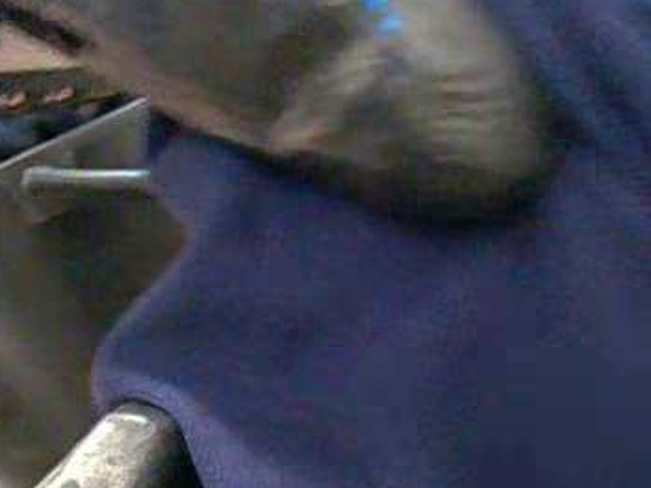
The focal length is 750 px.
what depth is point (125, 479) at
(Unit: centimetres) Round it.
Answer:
7 centimetres
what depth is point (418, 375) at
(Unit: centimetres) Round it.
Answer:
7 centimetres
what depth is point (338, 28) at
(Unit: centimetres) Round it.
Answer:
8 centimetres
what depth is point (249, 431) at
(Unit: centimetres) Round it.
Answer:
7 centimetres
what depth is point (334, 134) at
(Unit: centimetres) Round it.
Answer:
8 centimetres
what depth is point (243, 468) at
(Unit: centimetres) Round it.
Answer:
7 centimetres
